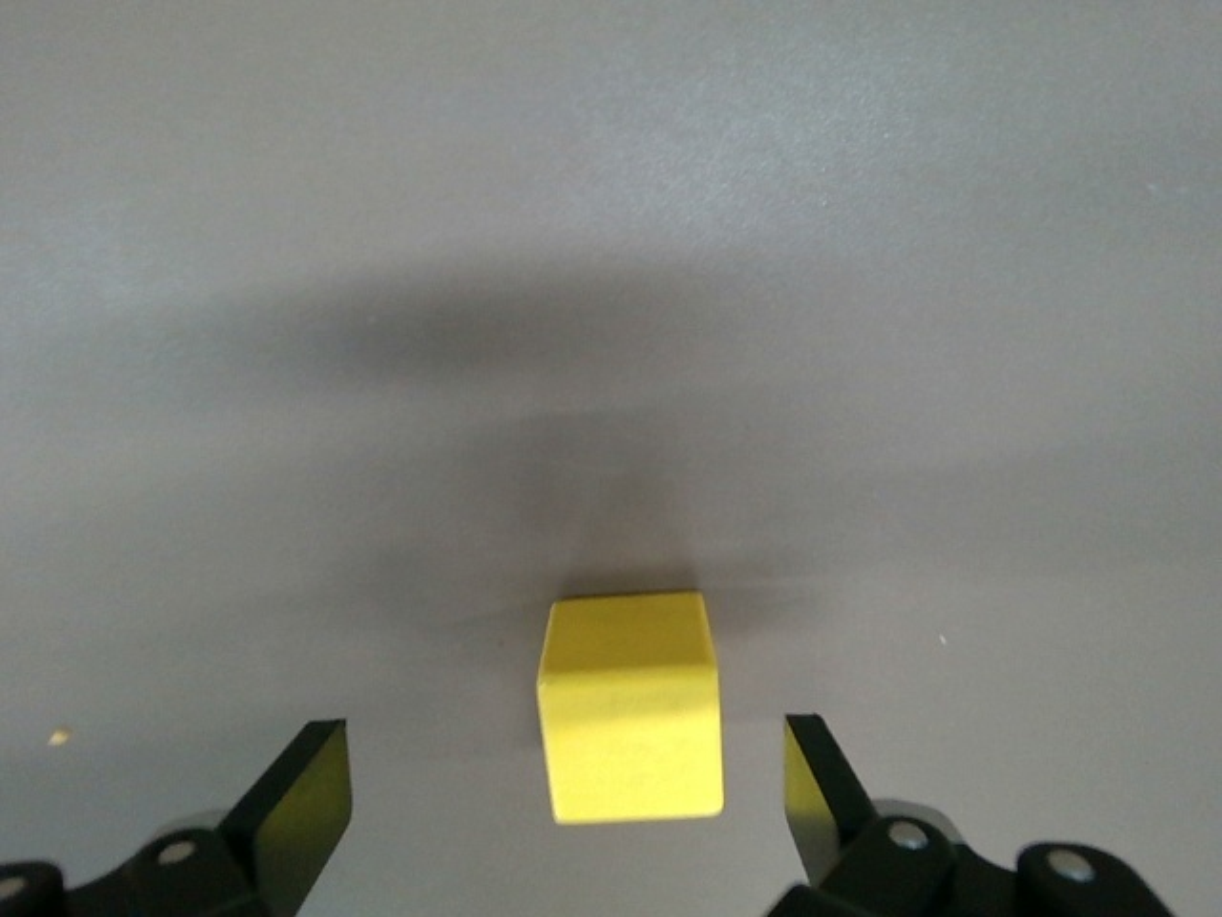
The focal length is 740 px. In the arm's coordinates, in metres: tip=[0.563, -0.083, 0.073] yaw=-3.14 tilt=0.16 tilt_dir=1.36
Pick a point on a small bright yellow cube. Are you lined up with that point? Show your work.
Small bright yellow cube: pixel (631, 705)
Where the gripper would land: (587, 580)
Gap right in the picture ~ 0.014 m
Gap up in the picture ~ -0.016 m
Picture right, in the arm's axes = (cos(yaw), sin(yaw)) = (cos(-3.14), sin(-3.14)) = (-1.000, -0.002)
Picture up, in the arm's axes = (-sin(yaw), cos(yaw)) = (0.002, -1.000)
Move = gap right * picture right + gap up * picture up = 0.014 * (-1.000, -0.002) + (-0.016) * (0.002, -1.000) = (-0.014, 0.016) m
New position = tip + move = (0.563, -0.083) + (-0.014, 0.016) = (0.549, -0.067) m
Distance to move = sqrt((-0.014)**2 + 0.016**2) = 0.021 m
Lined up (within 0.02 m)? 0.021 >= 0.02, so no
